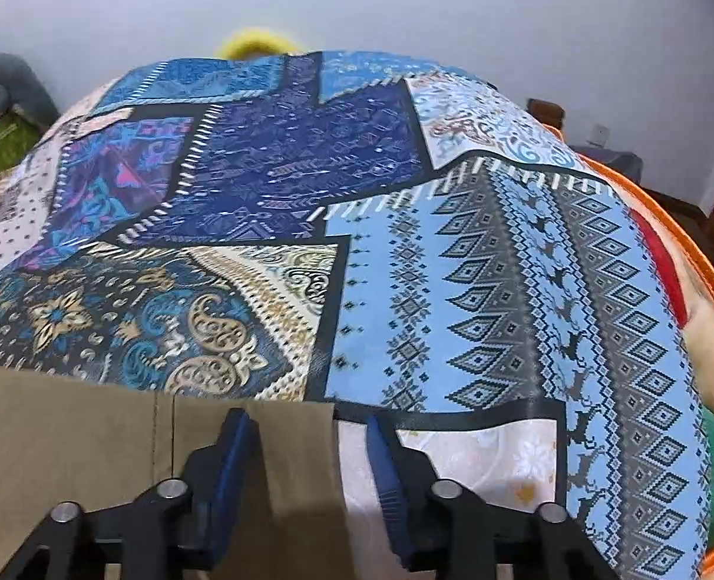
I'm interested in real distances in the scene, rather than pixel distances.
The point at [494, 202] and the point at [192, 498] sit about 20.1 cm from each other.
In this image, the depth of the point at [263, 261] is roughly 18.1 cm.
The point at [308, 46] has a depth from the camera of 100.1 cm.
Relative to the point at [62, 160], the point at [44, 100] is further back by 53.6 cm.
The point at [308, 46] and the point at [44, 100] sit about 105.4 cm from each other.
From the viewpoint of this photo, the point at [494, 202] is 19.7 cm away.
